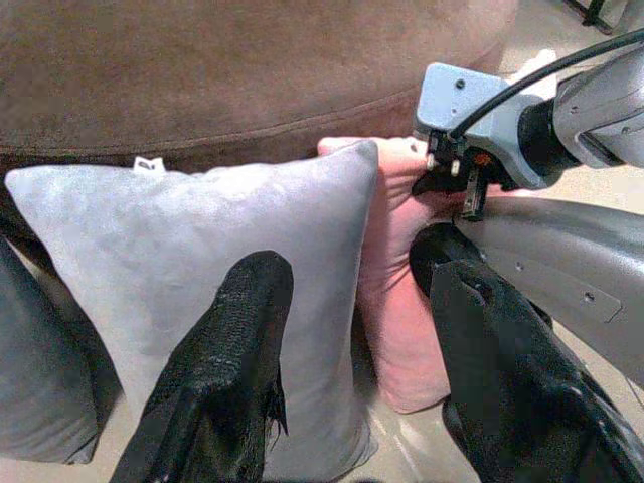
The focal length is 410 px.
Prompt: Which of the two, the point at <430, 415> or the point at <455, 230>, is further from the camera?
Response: point at <430, 415>

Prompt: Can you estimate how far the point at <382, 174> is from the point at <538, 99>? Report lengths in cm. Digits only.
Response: 12.2

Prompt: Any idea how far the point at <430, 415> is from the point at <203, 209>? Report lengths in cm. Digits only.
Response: 46.1

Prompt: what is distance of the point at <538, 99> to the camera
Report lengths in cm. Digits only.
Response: 27.2

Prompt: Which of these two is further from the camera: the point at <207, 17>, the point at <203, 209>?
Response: point at <207, 17>

